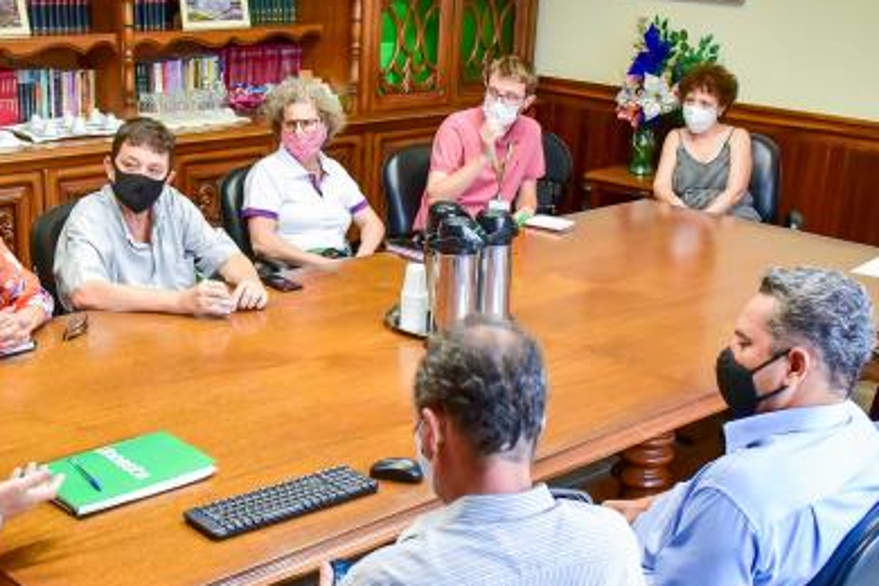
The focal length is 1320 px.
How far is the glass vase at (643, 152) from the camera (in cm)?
583.6
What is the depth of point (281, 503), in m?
2.203
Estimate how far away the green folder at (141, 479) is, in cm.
230.3
